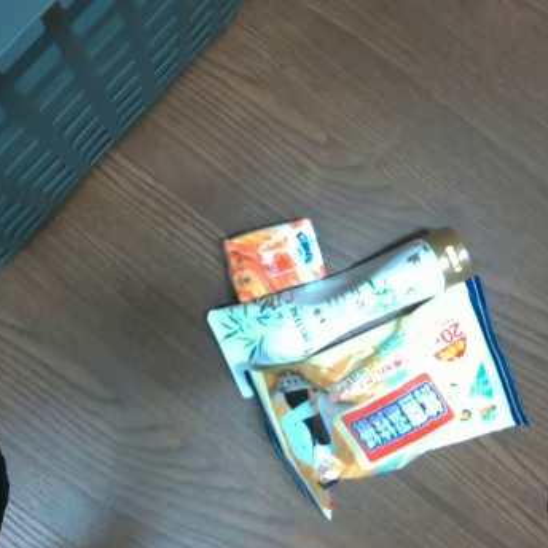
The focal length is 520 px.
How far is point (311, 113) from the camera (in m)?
0.451
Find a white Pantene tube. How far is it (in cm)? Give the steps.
Position in the image: (271, 328)
Opposite edges: (224, 356), (460, 238)
Size in pixels = √((460 − 224)² + (356 − 238)²) = 264 px
Real size ≈ 21.2 cm
Depth = focal length × real size ÷ size in pixels = 520 × 21.2 ÷ 264 = 41.8 cm
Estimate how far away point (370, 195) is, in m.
0.454
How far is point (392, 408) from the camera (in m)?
0.412
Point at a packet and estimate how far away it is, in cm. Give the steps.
Position in the image: (405, 391)
Opposite edges: (278, 450), (502, 355)
Size in pixels = √((502 − 278)² + (450 − 355)²) = 243 px
Real size ≈ 20.3 cm
Depth = focal length × real size ÷ size in pixels = 520 × 20.3 ÷ 243 = 43.4 cm
